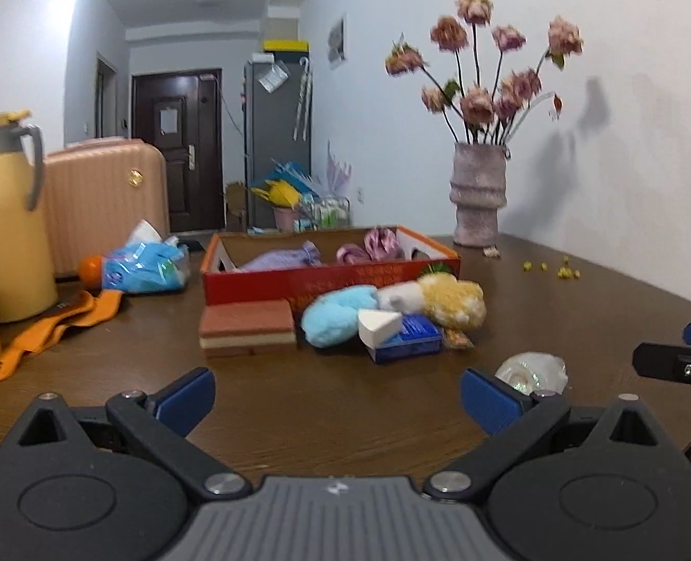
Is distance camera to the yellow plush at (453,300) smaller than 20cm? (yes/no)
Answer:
no
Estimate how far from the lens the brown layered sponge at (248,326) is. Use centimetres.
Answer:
The brown layered sponge at (248,326) sits about 38cm away.
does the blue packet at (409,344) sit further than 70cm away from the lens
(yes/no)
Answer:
no
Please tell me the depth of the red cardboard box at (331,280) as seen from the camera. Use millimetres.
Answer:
The depth is 452mm.
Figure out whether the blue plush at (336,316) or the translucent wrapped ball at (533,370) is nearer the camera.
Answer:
The translucent wrapped ball is nearer the lens.
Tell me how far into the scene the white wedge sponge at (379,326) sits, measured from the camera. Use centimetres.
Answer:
Its depth is about 35cm.
